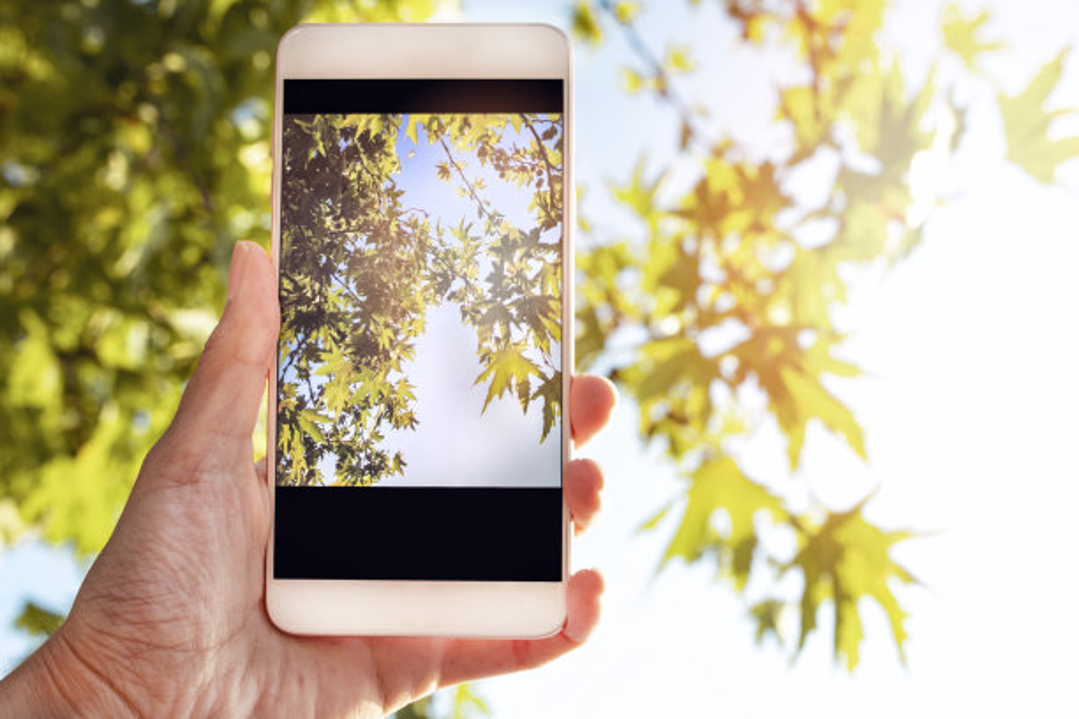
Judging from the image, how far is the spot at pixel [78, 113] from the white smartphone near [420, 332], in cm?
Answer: 17.2 cm
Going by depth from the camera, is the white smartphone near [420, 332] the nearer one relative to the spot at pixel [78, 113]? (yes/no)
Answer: yes
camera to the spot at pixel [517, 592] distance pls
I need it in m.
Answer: 0.339 m
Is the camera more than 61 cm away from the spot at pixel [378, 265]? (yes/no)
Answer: no
